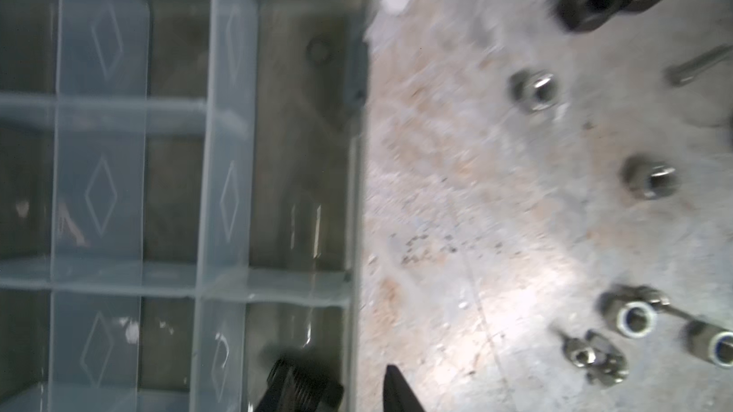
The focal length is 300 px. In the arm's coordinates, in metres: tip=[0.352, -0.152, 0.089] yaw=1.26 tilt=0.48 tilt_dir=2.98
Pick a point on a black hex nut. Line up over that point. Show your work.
Black hex nut: pixel (589, 3)
Where the gripper would land: (351, 295)
Error right in the picture ~ 0.124 m
Error up in the picture ~ 0.147 m
Picture right, in the arm's axes = (cos(yaw), sin(yaw)) = (cos(1.26), sin(1.26)) = (0.306, 0.952)
Picture up, in the arm's axes = (-sin(yaw), cos(yaw)) = (-0.952, 0.306)
Move = error right * picture right + error up * picture up = 0.124 * (0.306, 0.952) + 0.147 * (-0.952, 0.306) = (-0.102, 0.163) m
New position = tip + move = (0.352, -0.152) + (-0.102, 0.163) = (0.250, 0.011) m
Length of the move = sqrt((-0.102)**2 + 0.163**2) = 0.192 m
Lined up already (within 0.02 m)? 0.192 >= 0.02, so no
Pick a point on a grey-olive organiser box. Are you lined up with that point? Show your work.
Grey-olive organiser box: pixel (122, 181)
Where the gripper would land: (351, 295)
Error right in the picture ~ -0.123 m
Error up in the picture ~ 0.061 m
Picture right, in the arm's axes = (cos(yaw), sin(yaw)) = (cos(1.26), sin(1.26)) = (0.306, 0.952)
Picture up, in the arm's axes = (-sin(yaw), cos(yaw)) = (-0.952, 0.306)
Move = error right * picture right + error up * picture up = -0.123 * (0.306, 0.952) + 0.061 * (-0.952, 0.306) = (-0.096, -0.098) m
New position = tip + move = (0.352, -0.152) + (-0.096, -0.098) = (0.256, -0.250) m
Length of the move = sqrt((-0.096)**2 + (-0.098)**2) = 0.137 m
Lined up (within 0.02 m)? 0.137 >= 0.02, so no
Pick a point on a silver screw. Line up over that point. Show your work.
Silver screw: pixel (681, 73)
Where the gripper would land: (351, 295)
Error right in the picture ~ 0.180 m
Error up in the picture ~ 0.117 m
Picture right, in the arm's axes = (cos(yaw), sin(yaw)) = (cos(1.26), sin(1.26)) = (0.306, 0.952)
Picture up, in the arm's axes = (-sin(yaw), cos(yaw)) = (-0.952, 0.306)
Move = error right * picture right + error up * picture up = 0.180 * (0.306, 0.952) + 0.117 * (-0.952, 0.306) = (-0.056, 0.207) m
New position = tip + move = (0.352, -0.152) + (-0.056, 0.207) = (0.296, 0.055) m
Length of the move = sqrt((-0.056)**2 + 0.207**2) = 0.214 m
Lined up already (within 0.02 m)? 0.214 >= 0.02, so no
